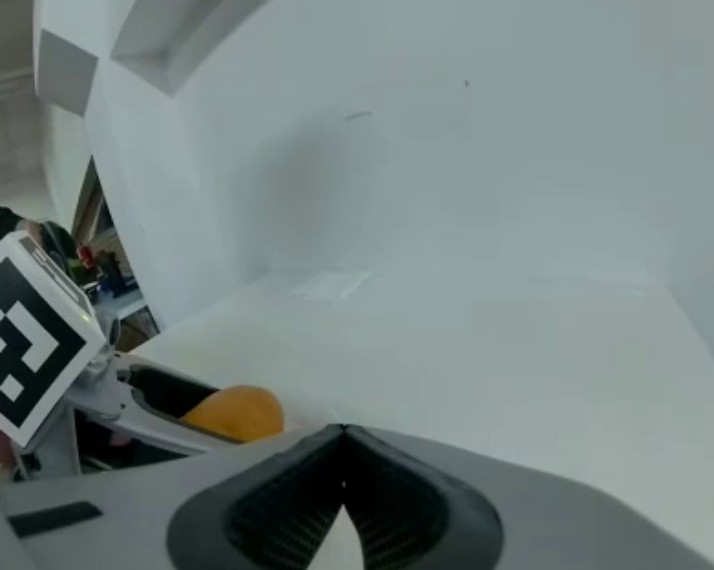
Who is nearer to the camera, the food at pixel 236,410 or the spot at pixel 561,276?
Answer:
food at pixel 236,410
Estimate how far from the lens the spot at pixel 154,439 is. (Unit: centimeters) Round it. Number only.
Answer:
12
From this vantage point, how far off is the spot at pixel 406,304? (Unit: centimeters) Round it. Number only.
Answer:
40
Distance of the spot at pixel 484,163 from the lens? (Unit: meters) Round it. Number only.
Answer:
0.34
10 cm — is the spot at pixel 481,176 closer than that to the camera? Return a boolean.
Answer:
False
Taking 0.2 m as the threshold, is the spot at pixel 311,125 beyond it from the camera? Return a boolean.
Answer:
True
